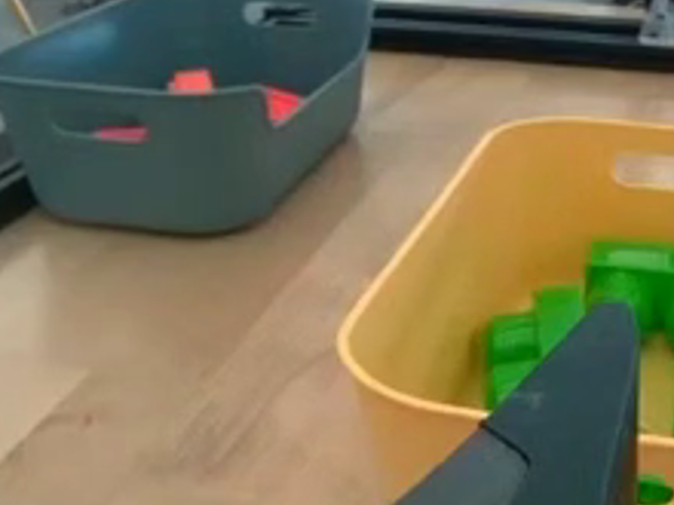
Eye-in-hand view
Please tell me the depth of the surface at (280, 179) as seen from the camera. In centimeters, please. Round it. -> 52 centimeters
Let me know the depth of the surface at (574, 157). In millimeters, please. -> 408 millimeters
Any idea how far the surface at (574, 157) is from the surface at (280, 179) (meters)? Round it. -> 0.17 meters
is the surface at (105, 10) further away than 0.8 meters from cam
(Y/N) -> N
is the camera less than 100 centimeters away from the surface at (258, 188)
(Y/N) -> Y
